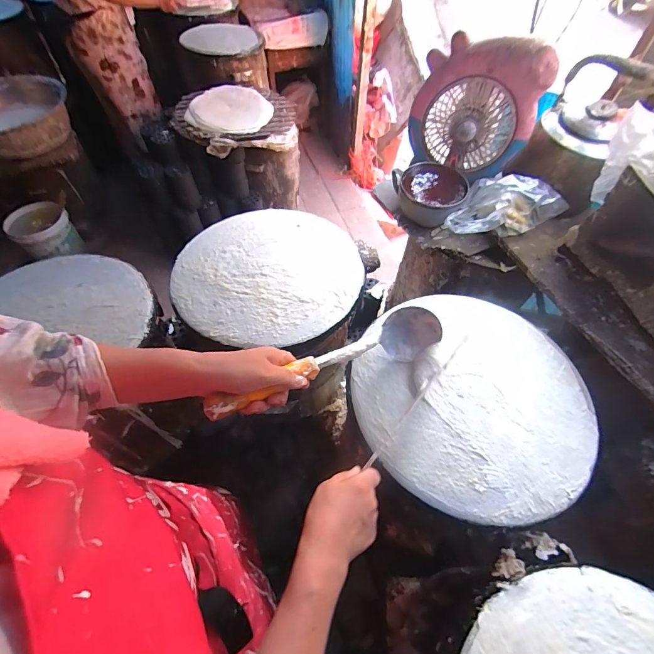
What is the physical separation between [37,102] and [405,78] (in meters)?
2.04

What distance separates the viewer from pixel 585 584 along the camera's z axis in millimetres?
425

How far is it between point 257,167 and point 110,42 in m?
0.82

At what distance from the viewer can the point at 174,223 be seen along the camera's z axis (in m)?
1.75

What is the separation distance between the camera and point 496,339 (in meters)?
0.59

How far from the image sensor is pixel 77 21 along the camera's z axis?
4.856 feet

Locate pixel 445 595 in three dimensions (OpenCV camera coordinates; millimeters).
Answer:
(207, 468, 610)

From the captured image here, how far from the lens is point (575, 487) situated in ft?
1.60

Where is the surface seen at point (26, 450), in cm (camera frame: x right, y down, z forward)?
(-16.6, 6.8, 19.3)

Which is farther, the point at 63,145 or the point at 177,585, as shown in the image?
the point at 63,145

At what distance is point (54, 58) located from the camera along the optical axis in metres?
1.76

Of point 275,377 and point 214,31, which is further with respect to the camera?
point 214,31

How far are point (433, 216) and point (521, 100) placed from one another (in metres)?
0.27

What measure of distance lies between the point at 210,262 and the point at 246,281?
104mm

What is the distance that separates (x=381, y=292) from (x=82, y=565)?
44.27 inches

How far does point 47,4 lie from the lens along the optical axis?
1.59 m

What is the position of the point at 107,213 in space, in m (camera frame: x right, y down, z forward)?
(-1.174, -0.606, 1.872)

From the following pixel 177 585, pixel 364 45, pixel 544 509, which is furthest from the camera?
pixel 364 45

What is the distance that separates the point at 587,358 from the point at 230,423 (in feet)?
2.89

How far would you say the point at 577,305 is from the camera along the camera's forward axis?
67.0cm

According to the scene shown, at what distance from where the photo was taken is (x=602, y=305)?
2.202 feet

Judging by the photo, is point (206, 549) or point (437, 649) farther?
point (437, 649)

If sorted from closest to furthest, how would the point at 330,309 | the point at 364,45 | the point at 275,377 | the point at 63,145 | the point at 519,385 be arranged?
the point at 275,377, the point at 519,385, the point at 330,309, the point at 63,145, the point at 364,45
